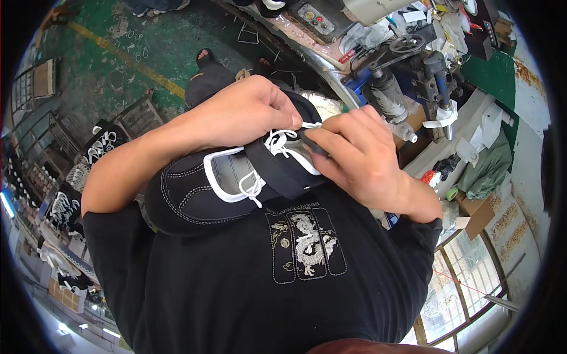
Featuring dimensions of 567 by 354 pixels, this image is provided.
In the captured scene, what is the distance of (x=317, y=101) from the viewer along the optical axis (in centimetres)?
75.5

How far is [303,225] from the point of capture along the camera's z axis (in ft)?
0.60

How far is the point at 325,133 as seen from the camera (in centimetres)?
17.2

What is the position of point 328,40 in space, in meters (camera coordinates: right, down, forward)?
(0.148, -0.382, 0.417)

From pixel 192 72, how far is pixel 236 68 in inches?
12.58

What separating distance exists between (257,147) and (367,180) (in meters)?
0.11

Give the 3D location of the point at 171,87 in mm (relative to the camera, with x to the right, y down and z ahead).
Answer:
(-781, -616, 1069)

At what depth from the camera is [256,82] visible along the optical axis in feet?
0.52

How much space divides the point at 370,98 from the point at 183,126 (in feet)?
1.79

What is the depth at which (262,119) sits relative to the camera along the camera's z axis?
158 millimetres

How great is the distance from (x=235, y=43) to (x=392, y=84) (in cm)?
104.0

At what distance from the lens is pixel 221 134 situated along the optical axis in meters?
0.15

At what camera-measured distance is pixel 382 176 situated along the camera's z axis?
148 millimetres

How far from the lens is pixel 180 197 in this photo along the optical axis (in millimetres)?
129

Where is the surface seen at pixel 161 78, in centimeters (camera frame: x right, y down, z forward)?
(-86.0, -68.6, 101.0)

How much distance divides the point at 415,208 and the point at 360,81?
0.44 metres

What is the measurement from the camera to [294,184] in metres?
0.18
